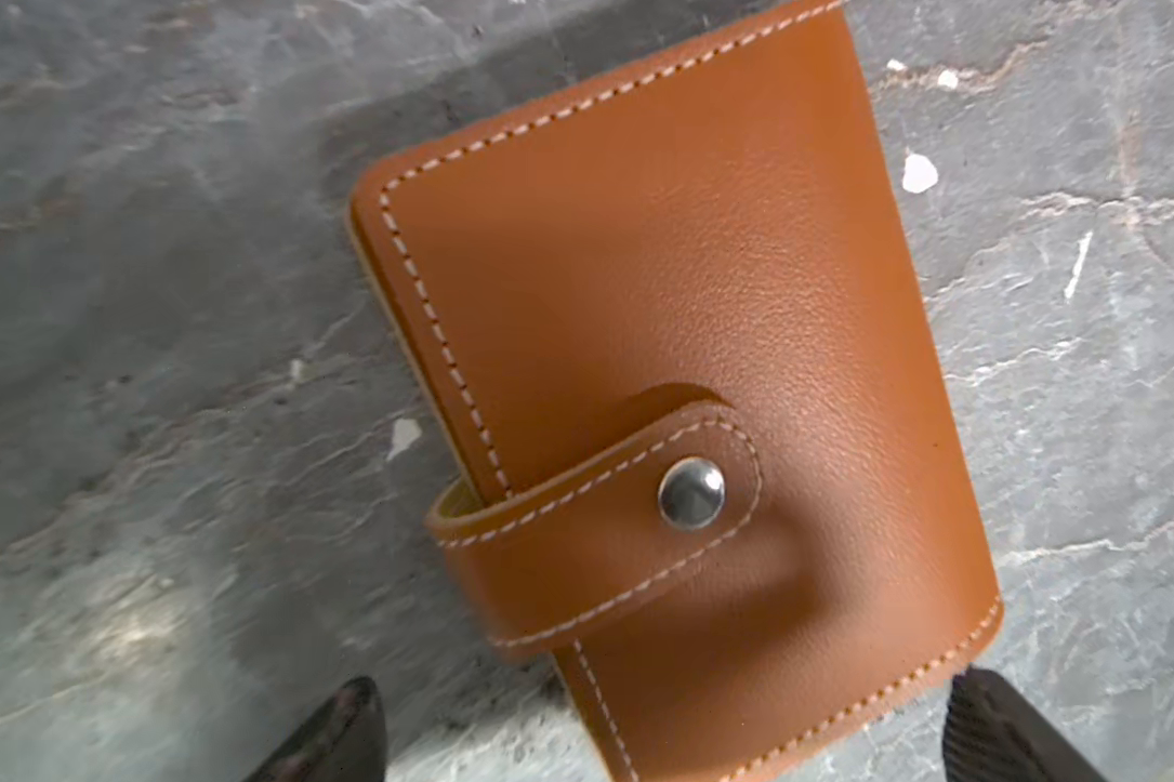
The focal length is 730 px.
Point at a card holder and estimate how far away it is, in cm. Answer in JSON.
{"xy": [677, 398], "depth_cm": 10.4}
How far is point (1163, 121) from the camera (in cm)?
15.5
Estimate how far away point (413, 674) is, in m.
0.113
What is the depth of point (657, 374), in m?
0.103
